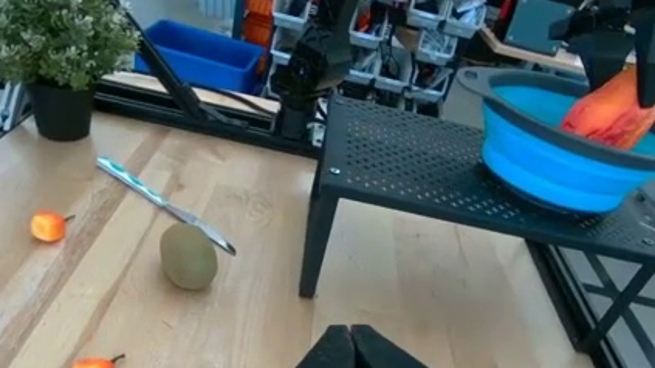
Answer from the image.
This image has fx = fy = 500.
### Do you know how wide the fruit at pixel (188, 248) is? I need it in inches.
2.0 inches

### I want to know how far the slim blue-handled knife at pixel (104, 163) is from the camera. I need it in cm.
61.2 centimetres

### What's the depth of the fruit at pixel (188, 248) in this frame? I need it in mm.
469 millimetres

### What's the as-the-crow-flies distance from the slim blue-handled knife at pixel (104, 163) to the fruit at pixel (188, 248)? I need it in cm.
22.4 centimetres

